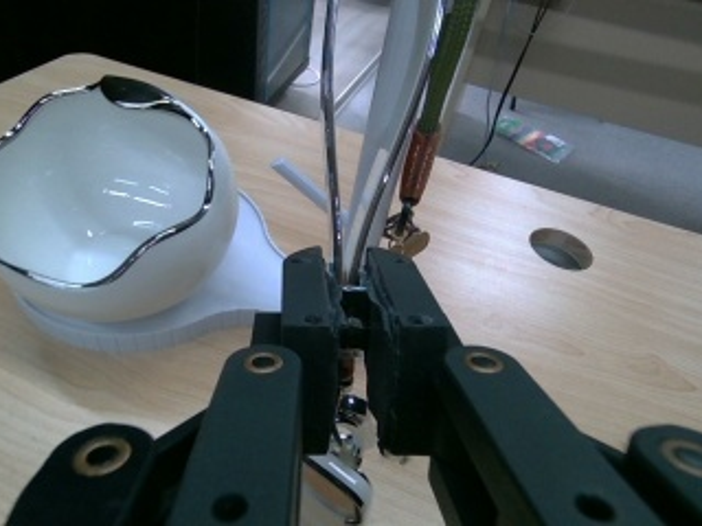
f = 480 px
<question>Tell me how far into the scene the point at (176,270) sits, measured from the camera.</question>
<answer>The depth is 22.2 cm.</answer>
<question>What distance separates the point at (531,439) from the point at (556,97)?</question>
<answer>approx 151.0 cm</answer>
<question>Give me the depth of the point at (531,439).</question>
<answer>It's about 5.8 cm away.</answer>
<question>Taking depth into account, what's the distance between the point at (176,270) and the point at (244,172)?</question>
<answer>Looks like 19.8 cm.</answer>
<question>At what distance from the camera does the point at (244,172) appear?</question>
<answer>It's 40.2 cm away.</answer>
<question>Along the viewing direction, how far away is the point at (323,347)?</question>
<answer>7.6 cm from the camera.</answer>
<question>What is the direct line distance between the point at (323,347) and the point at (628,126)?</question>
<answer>approx 157.5 cm</answer>
